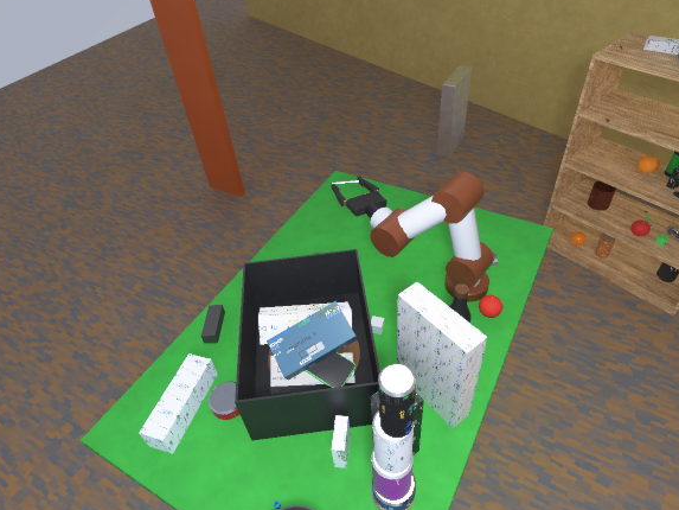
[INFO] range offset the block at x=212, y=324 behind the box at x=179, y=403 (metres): 0.20
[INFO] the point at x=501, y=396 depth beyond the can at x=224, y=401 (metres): 0.68
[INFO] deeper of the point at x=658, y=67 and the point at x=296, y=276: point at x=658, y=67
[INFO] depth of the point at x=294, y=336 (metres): 1.05
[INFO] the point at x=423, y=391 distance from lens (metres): 1.10
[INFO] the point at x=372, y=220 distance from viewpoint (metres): 1.27
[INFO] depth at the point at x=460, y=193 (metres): 1.13
